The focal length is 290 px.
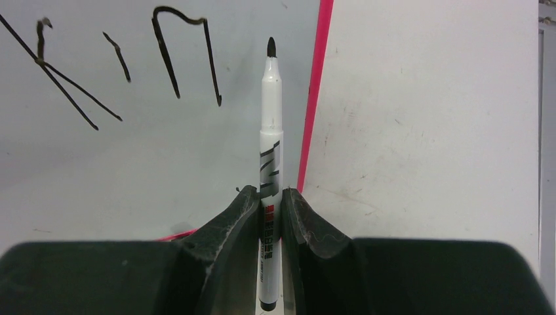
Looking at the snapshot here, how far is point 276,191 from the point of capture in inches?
4.70

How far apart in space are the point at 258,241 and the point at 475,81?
34.8cm

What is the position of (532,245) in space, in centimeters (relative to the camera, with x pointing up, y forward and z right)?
(-9.8, 31.3, 28.6)

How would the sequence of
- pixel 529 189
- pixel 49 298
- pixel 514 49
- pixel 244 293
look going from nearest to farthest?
pixel 49 298 → pixel 244 293 → pixel 529 189 → pixel 514 49

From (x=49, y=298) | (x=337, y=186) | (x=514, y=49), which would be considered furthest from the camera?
(x=514, y=49)

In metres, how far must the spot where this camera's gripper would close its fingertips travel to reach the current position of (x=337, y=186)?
0.160

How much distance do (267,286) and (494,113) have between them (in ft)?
1.139

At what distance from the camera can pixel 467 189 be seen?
31.3 cm

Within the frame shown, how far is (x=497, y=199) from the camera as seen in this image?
31.6 centimetres

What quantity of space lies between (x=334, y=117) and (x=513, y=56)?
248 millimetres

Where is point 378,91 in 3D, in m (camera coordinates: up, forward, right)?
(0.073, 0.316, 0.115)

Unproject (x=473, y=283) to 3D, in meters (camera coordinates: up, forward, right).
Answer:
(-0.013, 0.029, 0.021)

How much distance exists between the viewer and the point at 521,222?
12.42 inches

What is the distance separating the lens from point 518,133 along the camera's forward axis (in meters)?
0.332

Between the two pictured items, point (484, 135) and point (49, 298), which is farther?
point (484, 135)

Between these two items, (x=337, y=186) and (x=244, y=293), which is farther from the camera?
(x=337, y=186)

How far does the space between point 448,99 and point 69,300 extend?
0.379 metres

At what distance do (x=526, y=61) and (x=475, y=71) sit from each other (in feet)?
0.239

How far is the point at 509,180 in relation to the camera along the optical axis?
12.64 inches

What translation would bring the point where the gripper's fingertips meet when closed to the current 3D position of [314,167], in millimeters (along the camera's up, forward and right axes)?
(8, 145, 43)

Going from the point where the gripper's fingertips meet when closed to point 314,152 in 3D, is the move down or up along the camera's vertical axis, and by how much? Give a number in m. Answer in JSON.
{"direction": "up", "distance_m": 0.023}

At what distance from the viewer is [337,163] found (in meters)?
0.298

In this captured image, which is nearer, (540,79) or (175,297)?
(175,297)

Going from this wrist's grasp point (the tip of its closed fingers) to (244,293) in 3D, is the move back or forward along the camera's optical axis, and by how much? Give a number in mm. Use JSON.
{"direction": "back", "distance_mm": 75}

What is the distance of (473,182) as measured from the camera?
1.033 ft

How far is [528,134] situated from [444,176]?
0.126m

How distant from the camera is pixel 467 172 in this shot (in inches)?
12.43
